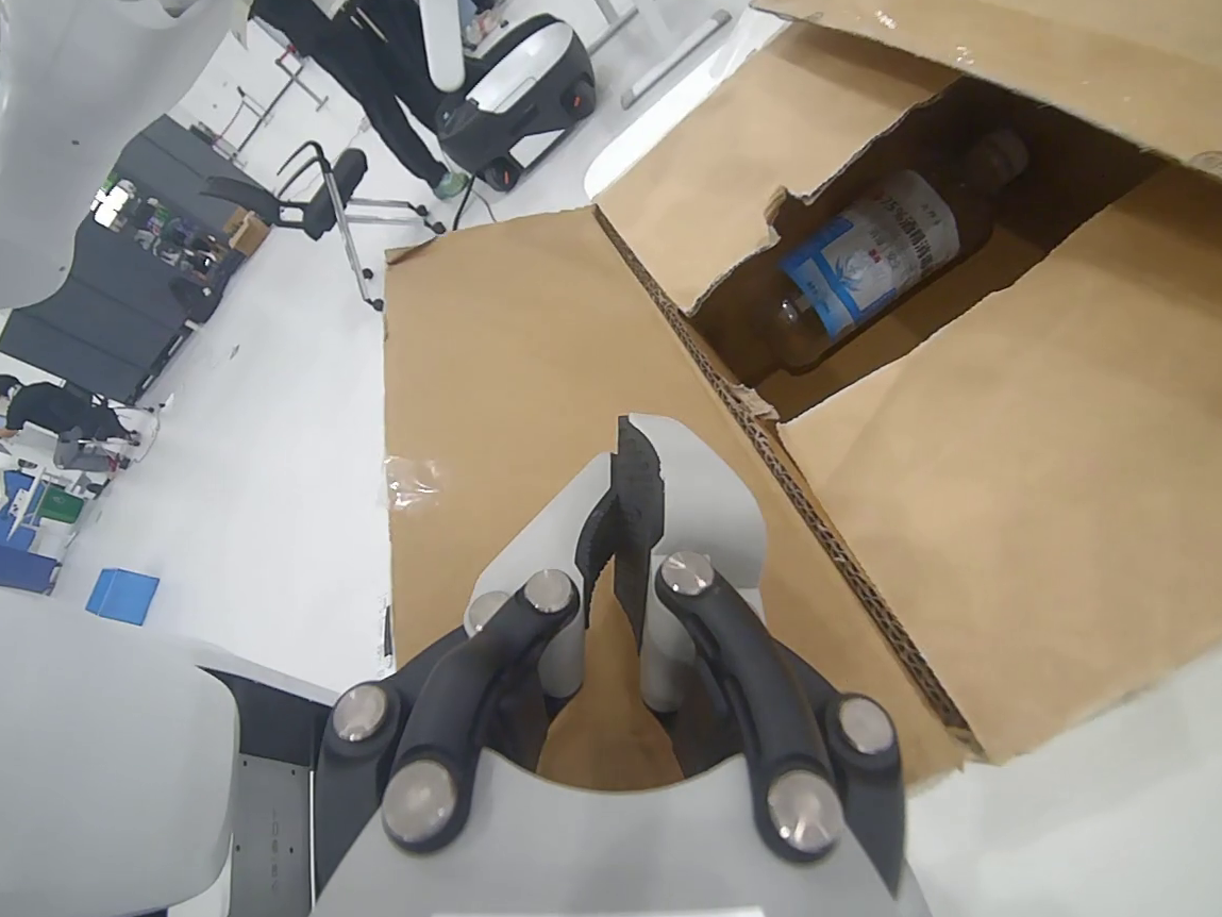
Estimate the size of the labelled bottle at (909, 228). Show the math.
Actual span ≈ 19.3 cm
Edge pixels: (759, 334), (1026, 147)
Apparent span = √((1026 − 759)² + (334 − 147)²) = 326 px
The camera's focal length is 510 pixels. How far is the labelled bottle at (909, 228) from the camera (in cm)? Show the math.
Depth = focal length × actual span ÷ apparent span = 510 × 19.3 ÷ 326 = 30.2 cm
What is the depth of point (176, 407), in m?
3.595
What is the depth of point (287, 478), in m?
2.211
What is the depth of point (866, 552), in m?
0.143
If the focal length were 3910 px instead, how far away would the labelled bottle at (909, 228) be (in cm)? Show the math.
Depth = focal length × actual span ÷ apparent span = 3910 × 19.3 ÷ 326 = 231.5 cm
